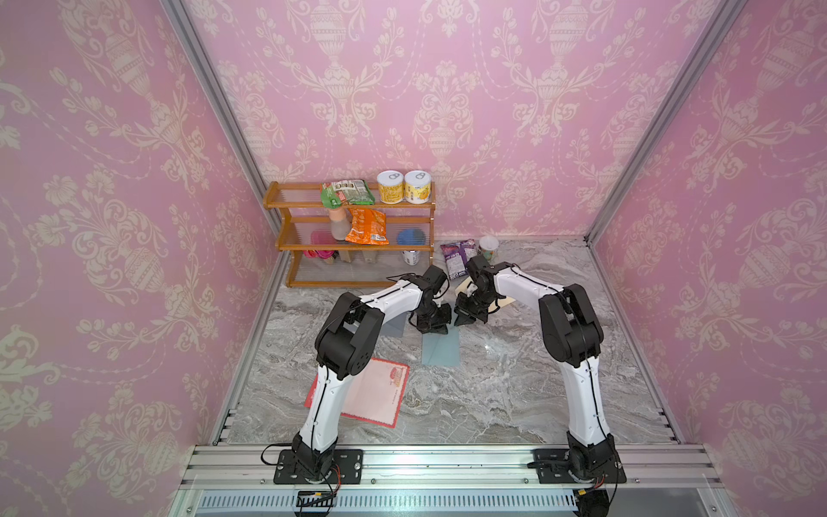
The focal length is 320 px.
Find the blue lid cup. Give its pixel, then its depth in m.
(411, 235), 1.085 m
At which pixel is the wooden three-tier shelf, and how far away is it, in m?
(345, 217), 0.961 m
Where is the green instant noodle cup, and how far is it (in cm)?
(488, 244), 111.6 cm
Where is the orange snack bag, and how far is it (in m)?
(368, 226), 1.002 m
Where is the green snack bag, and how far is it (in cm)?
(335, 195), 88.3 cm
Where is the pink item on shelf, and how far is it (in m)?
(317, 238), 1.050 m
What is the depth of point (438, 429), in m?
0.809
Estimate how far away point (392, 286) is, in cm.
70.9
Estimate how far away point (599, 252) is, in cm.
123.1
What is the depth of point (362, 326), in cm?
56.5
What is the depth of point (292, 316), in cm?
101.9
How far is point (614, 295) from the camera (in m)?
1.119
